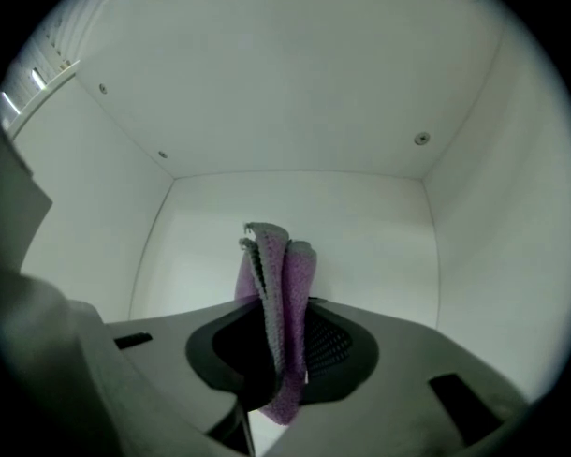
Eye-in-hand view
<question>How far apart are the point at (226, 311) and the point at (389, 239) in real space, point to point? (in centimeters)</question>
<answer>14.6</answer>
<question>Out of the point at (383, 152) and the point at (226, 311), which is closer in?</question>
<answer>point at (226, 311)</answer>
<question>I'd like the distance from the camera to the point at (389, 239). (in centimeters)</question>
<answer>11.7</answer>
<question>Who's closer to the camera, the point at (220, 179) or the point at (349, 279)?</question>
<answer>point at (349, 279)</answer>
